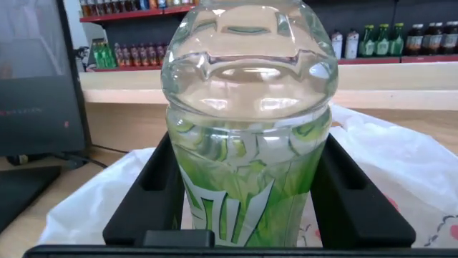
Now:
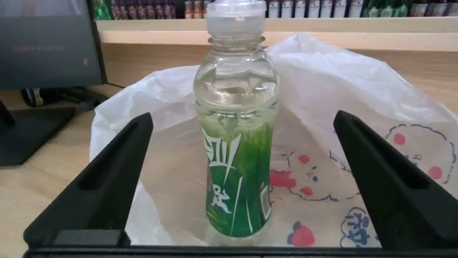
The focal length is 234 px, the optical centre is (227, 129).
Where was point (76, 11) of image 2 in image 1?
[57, 72]
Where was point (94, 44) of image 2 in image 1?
[77, 106]
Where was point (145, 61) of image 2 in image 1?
[138, 115]
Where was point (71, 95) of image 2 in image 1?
[59, 151]
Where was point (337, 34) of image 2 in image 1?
[355, 91]
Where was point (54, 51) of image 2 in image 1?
[32, 114]
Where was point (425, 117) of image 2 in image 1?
out of view
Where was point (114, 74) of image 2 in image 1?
[105, 128]
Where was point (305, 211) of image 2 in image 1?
out of view
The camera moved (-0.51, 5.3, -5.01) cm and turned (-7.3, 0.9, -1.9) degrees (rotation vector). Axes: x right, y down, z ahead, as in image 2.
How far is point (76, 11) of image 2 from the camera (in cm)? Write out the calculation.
Match in image 1: (57, 72)
Lens distortion: small
With the camera's turn undone = (57, 72) rotated by (7.3, -0.9, 1.9) degrees = (46, 32)
Disparity in x = 46 - 76 = -30 px
Pixels from centre = 46 - 227 = -181 px
Depth = (focal length * move right - pixels from centre * move ahead) / disparity = (234 * (-0.51) - (-181) * (-5.01)) / (-30) = (-119.34 - 906.81) / (-30) = -1026.15 / (-30) = 34.2 cm
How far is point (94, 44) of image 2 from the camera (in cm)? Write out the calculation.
Match in image 1: (77, 106)
Lens distortion: small
With the camera's turn undone = (77, 106) rotated by (7.3, -0.9, 1.9) degrees = (70, 70)
Disparity in y = 70 - 44 = 26 px
Pixels from centre = 70 - 129 = -59 px
Depth = (focal length * move down - pixels from centre * move ahead) / disparity = (234 * 5.3 - (-59) * (-5.01)) / 26 = (1240.2 - 295.59) / 26 = 944.61 / 26 = 36.3 cm
